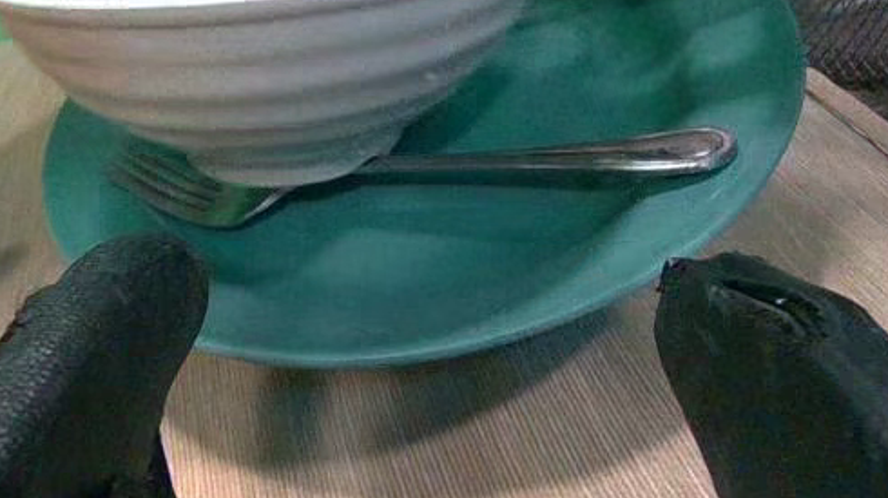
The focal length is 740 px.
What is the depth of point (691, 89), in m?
0.201
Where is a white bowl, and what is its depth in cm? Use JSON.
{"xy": [265, 31], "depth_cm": 14.1}
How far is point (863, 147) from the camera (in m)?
0.190
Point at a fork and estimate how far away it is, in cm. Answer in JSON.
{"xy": [156, 174], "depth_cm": 21.4}
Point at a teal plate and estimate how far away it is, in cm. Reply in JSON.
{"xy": [664, 35], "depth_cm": 21.7}
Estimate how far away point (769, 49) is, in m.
0.192
